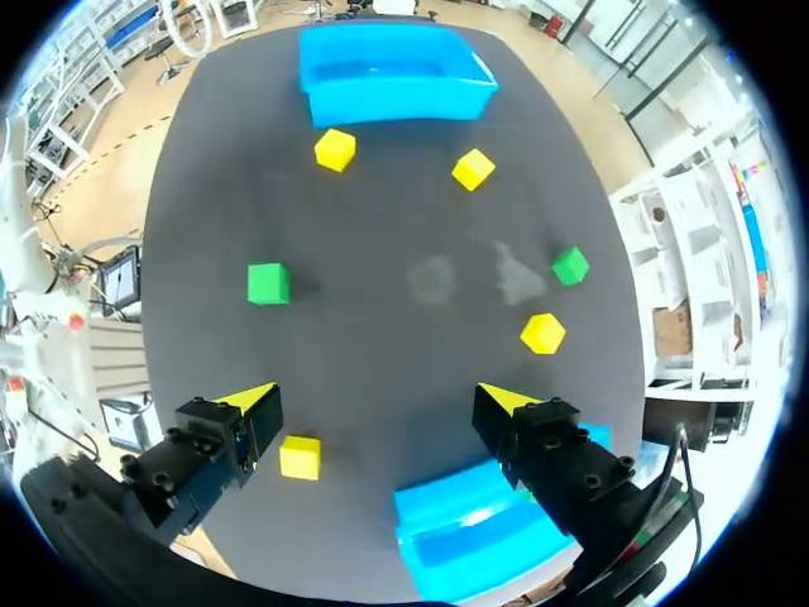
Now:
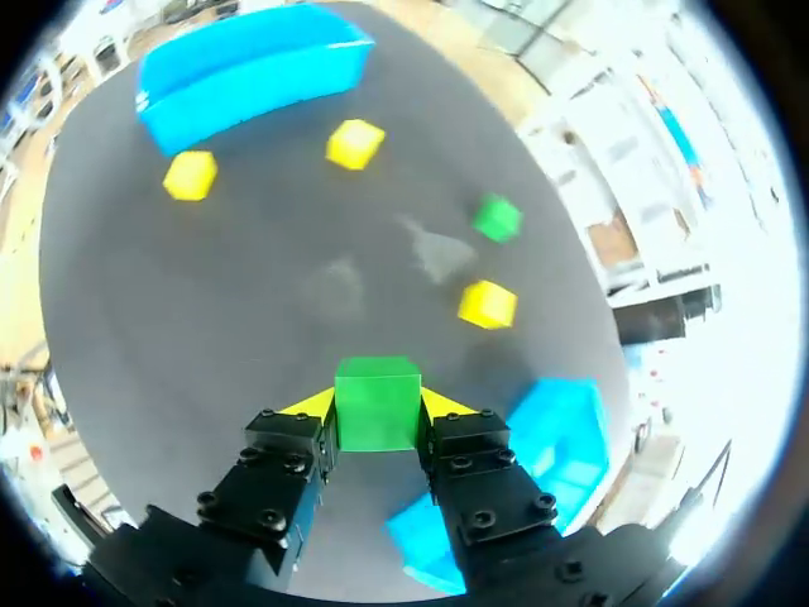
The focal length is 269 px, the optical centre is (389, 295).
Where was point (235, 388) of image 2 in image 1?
[318, 328]
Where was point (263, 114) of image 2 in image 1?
[400, 120]
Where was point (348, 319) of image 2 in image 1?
[431, 305]
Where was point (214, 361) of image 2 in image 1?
[308, 300]
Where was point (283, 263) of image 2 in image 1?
[394, 245]
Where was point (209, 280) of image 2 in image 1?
[327, 236]
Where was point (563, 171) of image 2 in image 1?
[645, 246]
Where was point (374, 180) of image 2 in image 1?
[480, 202]
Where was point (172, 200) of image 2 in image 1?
[314, 165]
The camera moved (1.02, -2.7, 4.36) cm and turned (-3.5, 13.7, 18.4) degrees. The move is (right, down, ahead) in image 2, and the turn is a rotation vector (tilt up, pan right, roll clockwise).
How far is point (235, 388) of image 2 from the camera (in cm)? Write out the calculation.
In image 1: (318, 328)
Lens distortion: too large to triangulate
Estimated depth: about 16.7 cm
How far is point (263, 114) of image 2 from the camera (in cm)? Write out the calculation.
In image 1: (400, 120)
Lens distortion: too large to triangulate
Estimated depth: about 20.7 cm
